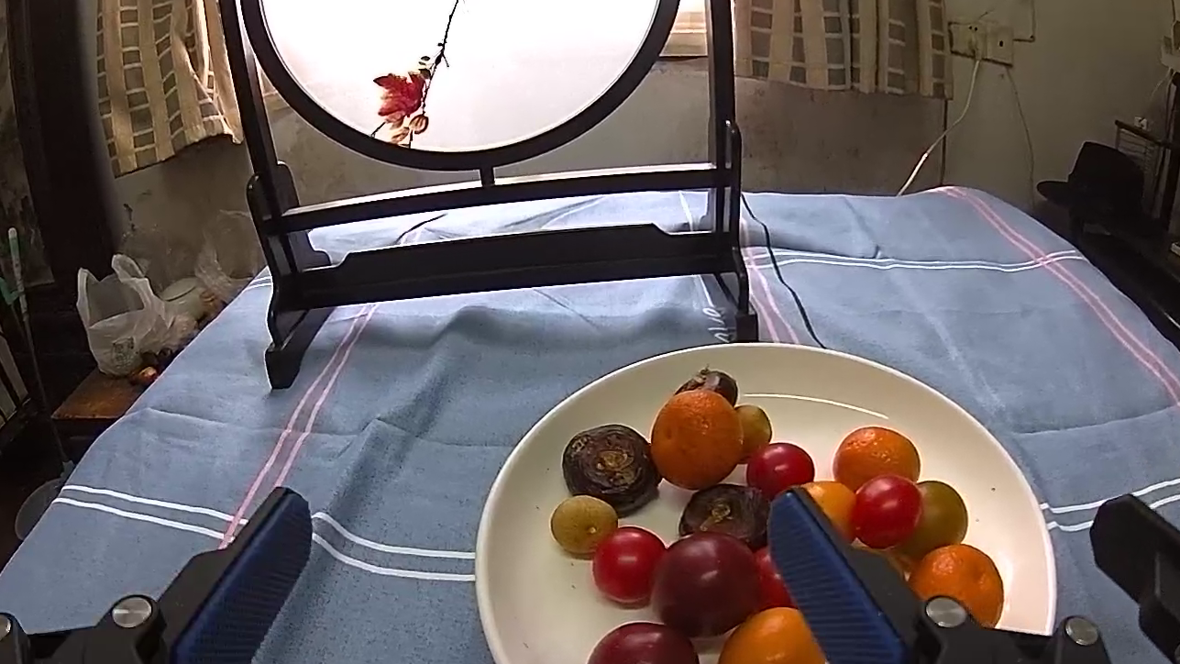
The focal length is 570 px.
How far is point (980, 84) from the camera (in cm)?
82.7
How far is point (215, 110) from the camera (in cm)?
87.3
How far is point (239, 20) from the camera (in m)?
0.316
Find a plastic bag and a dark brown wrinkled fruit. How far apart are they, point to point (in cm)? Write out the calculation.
Plastic bag: at (121, 311), depth ~ 93.6 cm
Dark brown wrinkled fruit: at (610, 464), depth ~ 24.7 cm
Offset in the image plane ~ 90.3 cm
Depth offset = 93.6 - 24.7 = 68.9 cm
Total distance = sqrt(offset in the image plane**2 + depth offset**2) = sqrt(90.3**2 + 68.9**2) = 113.6 cm
